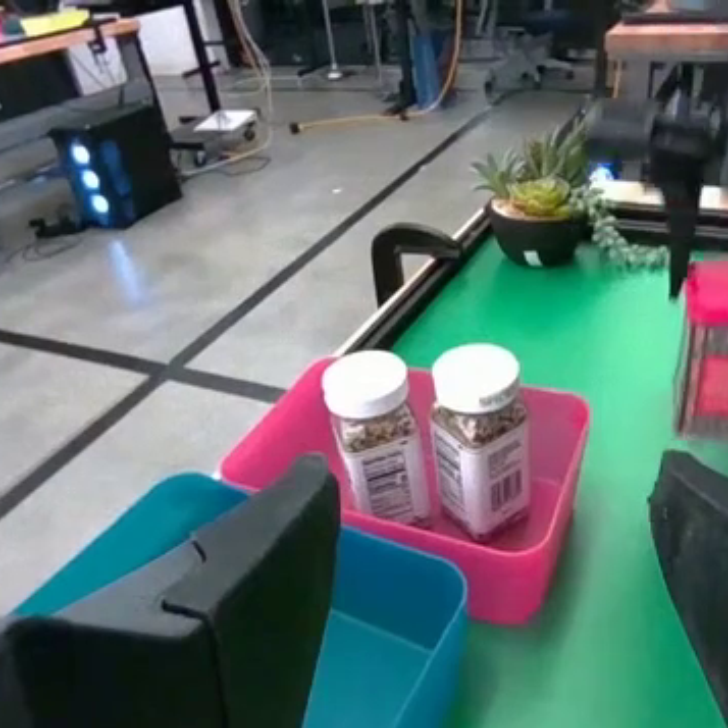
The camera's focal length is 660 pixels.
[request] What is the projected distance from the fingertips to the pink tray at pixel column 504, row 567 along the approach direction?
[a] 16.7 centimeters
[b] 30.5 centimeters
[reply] [a]
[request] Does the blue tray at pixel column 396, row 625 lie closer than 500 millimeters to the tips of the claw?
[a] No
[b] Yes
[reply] [b]
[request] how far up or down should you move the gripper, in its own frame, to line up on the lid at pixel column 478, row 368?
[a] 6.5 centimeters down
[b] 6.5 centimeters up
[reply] [a]
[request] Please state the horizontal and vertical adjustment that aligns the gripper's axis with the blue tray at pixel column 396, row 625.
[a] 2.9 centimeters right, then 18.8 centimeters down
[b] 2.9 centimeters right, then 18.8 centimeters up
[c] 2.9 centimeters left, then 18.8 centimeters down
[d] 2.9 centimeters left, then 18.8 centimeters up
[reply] [c]
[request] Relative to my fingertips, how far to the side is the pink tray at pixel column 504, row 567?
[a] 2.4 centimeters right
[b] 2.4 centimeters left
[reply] [a]
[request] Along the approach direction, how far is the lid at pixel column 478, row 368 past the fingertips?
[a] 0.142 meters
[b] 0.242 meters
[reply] [b]
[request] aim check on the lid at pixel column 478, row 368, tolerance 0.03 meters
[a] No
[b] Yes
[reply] [a]
